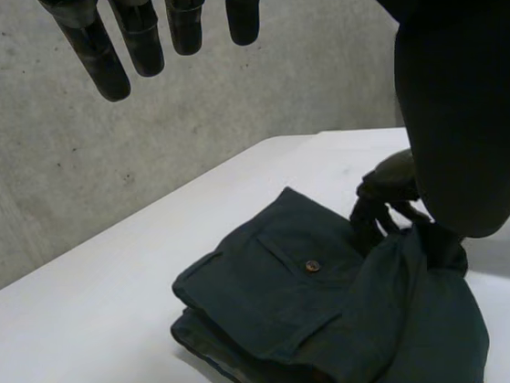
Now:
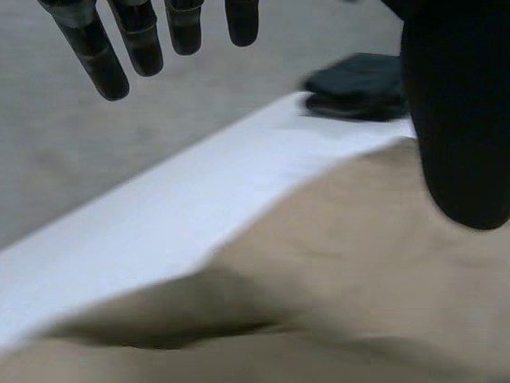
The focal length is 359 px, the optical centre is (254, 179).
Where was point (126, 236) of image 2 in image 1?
[119, 286]
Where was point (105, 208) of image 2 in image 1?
[92, 256]
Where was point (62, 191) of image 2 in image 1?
[46, 239]
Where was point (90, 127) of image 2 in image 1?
[77, 175]
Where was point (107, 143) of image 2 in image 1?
[93, 190]
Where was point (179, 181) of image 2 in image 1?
[167, 228]
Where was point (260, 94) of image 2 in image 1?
[239, 140]
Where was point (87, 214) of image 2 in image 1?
[73, 262]
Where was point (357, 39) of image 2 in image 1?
[326, 88]
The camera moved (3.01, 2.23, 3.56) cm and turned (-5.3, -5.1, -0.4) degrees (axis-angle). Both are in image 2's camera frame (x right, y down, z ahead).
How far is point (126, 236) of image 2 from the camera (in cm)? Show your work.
Same point in image 1: (119, 286)
Lens distortion: small
Corrected for the turn = (119, 286) rotated by (5.3, 5.1, 0.4) degrees = (156, 247)
Disparity in x = 156 - 126 = 30 px
Pixels from centre = 156 - 254 = -98 px
Depth = (focal length * move right - pixels from centre * move ahead) / disparity = (359 * 3.01 - (-98) * 3.56) / 30 = (1080.59 - (-348.88)) / 30 = 1429.47 / 30 = 47.6 cm
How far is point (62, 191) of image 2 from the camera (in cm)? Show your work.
Same point in image 1: (46, 239)
Lens distortion: small
Corrected for the turn = (46, 239) rotated by (5.3, 5.1, 0.4) degrees = (88, 202)
Disparity in x = 88 - 62 = 26 px
Pixels from centre = 88 - 254 = -166 px
Depth = (focal length * move right - pixels from centre * move ahead) / disparity = (359 * 3.01 - (-166) * 3.56) / 26 = (1080.59 - (-590.96)) / 26 = 1671.55 / 26 = 64.3 cm
